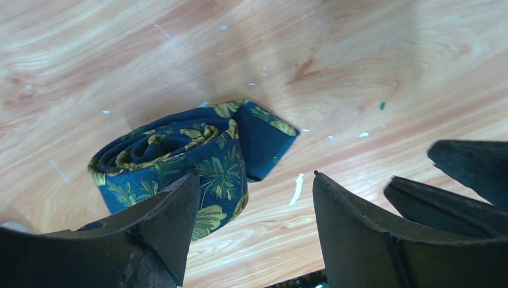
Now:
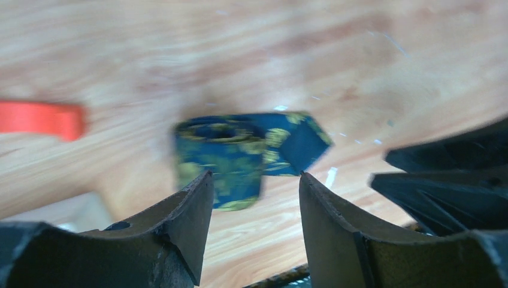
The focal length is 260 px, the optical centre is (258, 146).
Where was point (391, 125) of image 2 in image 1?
[384, 108]
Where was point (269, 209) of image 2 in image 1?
[223, 226]
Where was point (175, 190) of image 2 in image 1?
[102, 212]
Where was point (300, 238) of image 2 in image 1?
[274, 255]
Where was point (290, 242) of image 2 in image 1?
[263, 259]
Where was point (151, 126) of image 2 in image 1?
[47, 146]
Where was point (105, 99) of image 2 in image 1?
out of view
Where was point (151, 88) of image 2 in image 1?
[25, 101]
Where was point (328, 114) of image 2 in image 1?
[276, 104]
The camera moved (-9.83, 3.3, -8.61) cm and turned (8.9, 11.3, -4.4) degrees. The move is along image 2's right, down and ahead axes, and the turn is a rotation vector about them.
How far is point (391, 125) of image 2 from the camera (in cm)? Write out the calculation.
Match in image 1: (384, 108)
Lens distortion: small
Without the rotation = (384, 108) rotated by (-8.9, -11.3, 4.4) degrees = (326, 157)
Shift in x = 326 − 391 = -65 px
Pixels from centre = 326 − 258 = 68 px
Depth = (focal length × move right − pixels from centre × move ahead) / shift = (260 × (-9.83) − 68 × (-8.61)) / (-65) = (-2555.8 − (-585.48)) / (-65) = -1970.32 / (-65) = 30.3 cm
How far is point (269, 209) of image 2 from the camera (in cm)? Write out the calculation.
Match in image 1: (223, 226)
Lens distortion: small
Without the rotation = (223, 226) rotated by (-8.9, -11.3, 4.4) degrees = (156, 273)
Shift in x = 156 − 269 = -113 px
Pixels from centre = 156 − 258 = -102 px
Depth = (focal length × move right − pixels from centre × move ahead) / shift = (260 × (-9.83) − (-102) × (-8.61)) / (-113) = (-2555.8 − 878.22) / (-113) = -3434.02 / (-113) = 30.4 cm
